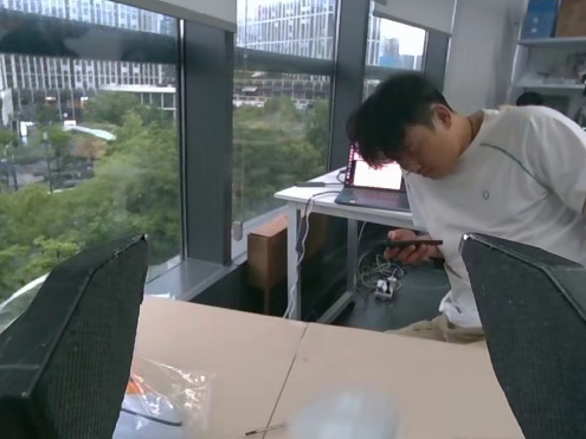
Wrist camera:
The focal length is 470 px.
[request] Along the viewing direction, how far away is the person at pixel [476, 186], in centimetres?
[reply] Looks like 107.5 cm.
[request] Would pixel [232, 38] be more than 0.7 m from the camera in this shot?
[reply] Yes.
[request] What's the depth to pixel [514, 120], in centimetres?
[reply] I'd say 103.6 cm.
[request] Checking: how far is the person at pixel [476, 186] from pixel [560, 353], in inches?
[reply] Around 42.3 in.
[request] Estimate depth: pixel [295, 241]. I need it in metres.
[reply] Its depth is about 1.693 m.
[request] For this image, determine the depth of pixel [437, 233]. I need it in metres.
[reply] Maybe 1.164 m.
